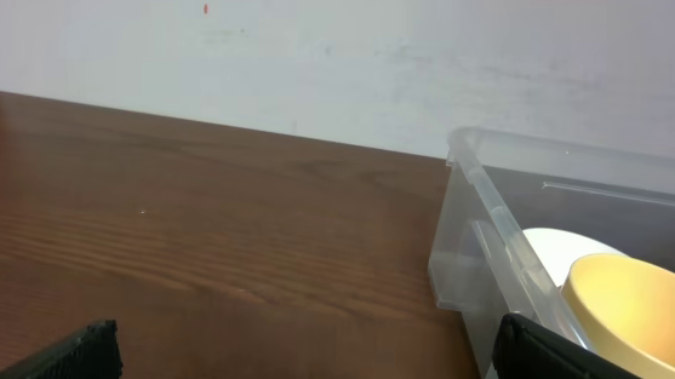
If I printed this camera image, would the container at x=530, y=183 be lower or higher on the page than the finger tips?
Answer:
higher
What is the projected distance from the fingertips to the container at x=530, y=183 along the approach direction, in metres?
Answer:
~0.261 m
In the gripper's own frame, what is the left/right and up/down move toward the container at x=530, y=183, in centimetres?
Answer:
right 21.4 cm, down 7.5 cm
